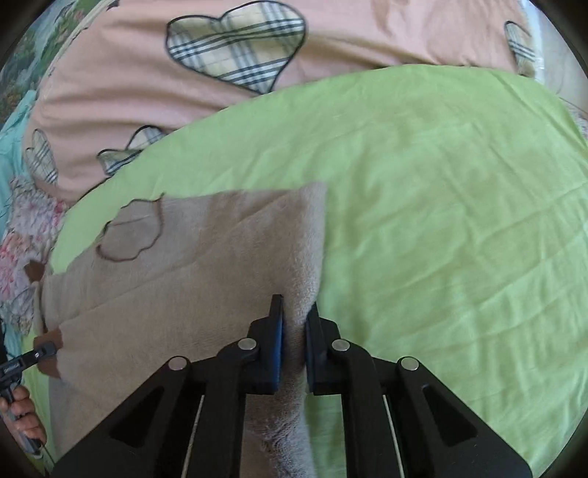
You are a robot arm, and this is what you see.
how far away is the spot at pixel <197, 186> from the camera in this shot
It's 25.3 cm away.
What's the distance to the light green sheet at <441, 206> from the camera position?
The light green sheet at <441, 206> sits about 14.2 cm away.
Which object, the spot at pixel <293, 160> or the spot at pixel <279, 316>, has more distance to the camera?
I think the spot at pixel <293, 160>.
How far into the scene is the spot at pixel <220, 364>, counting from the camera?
It's roughly 6.4 cm from the lens.
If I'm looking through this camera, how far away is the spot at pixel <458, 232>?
The spot at pixel <458, 232> sits about 12.7 cm away.
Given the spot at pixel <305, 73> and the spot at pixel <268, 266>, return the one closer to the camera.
Going with the spot at pixel <268, 266>.
